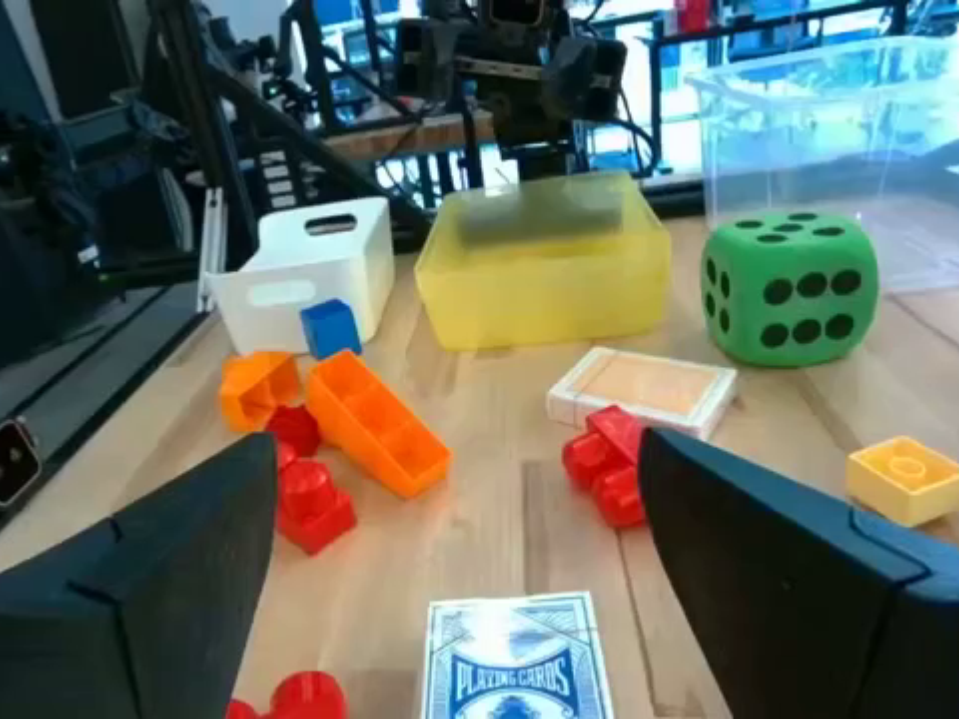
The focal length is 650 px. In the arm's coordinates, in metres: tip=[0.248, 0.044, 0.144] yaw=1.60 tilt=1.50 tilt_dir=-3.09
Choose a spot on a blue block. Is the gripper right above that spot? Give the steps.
Blue block: at (330, 332)
Going straight down, the gripper lands: below the picture
Offset right in the picture ≈ -0.093 m
Offset up in the picture ≈ 0.340 m
Picture right, in the arm's axes = (cos(yaw), sin(yaw)) = (cos(1.60), sin(1.60)) = (-0.029, 1.000)
Picture up, in the arm's axes = (-sin(yaw), cos(yaw)) = (-1.000, -0.029)
Move = offset right · picture right + offset up · picture up = -0.093 · (-0.029, 1.000) + 0.340 · (-1.000, -0.029) = (-0.337, -0.103) m
Target = tip + move = (0.248, 0.044) + (-0.337, -0.103) = (-0.089, -0.059) m
Length of the move = √((-0.337)² + (-0.103)²) = 0.352 m
Lined up (within 0.02 m)? 0.352 ≥ 0.02, so no
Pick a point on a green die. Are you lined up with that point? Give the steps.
Green die: at (788, 262)
Going straight down, the gripper lands: below the picture
Offset right in the picture ≈ 0.192 m
Offset up in the picture ≈ 0.272 m
Picture right, in the arm's axes = (cos(yaw), sin(yaw)) = (cos(1.60), sin(1.60)) = (-0.029, 1.000)
Picture up, in the arm's axes = (-sin(yaw), cos(yaw)) = (-1.000, -0.029)
Move = offset right · picture right + offset up · picture up = 0.192 · (-0.029, 1.000) + 0.272 · (-1.000, -0.029) = (-0.278, 0.184) m
Target = tip + move = (0.248, 0.044) + (-0.278, 0.184) = (-0.030, 0.228) m
Length of the move = √((-0.278)² + 0.184²) = 0.333 m
Lined up (within 0.02 m)? 0.333 ≥ 0.02, so no
